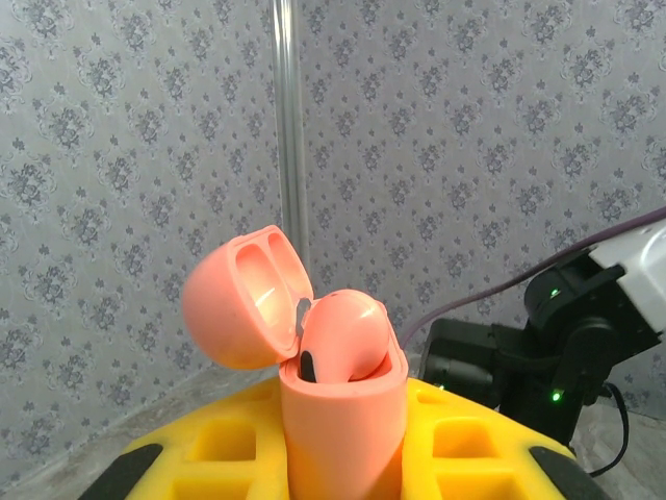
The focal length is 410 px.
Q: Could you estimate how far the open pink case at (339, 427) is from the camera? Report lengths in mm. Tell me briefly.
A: Approximately 59 mm.
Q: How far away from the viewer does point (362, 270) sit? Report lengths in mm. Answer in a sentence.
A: It's 875 mm away.
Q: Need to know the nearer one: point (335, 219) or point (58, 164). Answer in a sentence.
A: The closer one is point (58, 164).
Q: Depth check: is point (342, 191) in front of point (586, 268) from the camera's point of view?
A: No.
